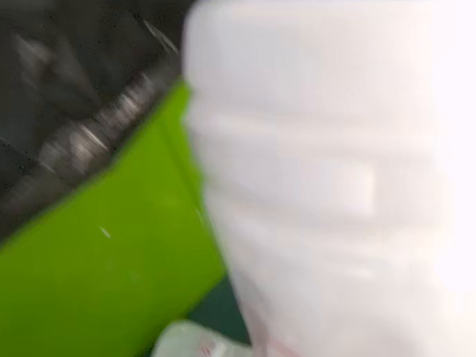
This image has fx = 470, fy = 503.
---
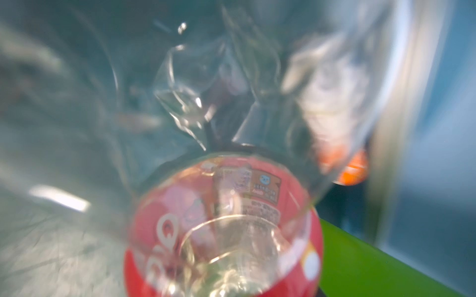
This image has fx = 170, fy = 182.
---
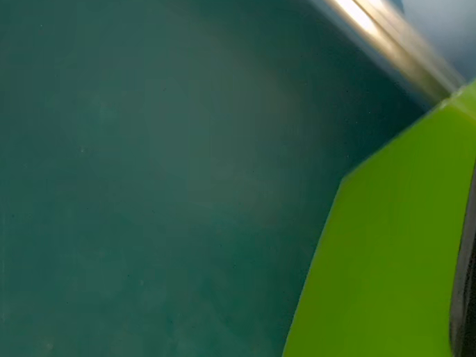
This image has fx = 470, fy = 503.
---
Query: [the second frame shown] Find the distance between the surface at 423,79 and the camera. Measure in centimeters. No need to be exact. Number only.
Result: 19
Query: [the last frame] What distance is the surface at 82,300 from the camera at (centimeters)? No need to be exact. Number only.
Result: 35
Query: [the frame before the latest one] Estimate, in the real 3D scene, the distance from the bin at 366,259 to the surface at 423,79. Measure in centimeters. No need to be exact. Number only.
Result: 21
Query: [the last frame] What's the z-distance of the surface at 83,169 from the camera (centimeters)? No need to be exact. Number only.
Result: 38
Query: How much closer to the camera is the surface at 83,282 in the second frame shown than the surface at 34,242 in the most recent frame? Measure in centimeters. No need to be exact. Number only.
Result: 21
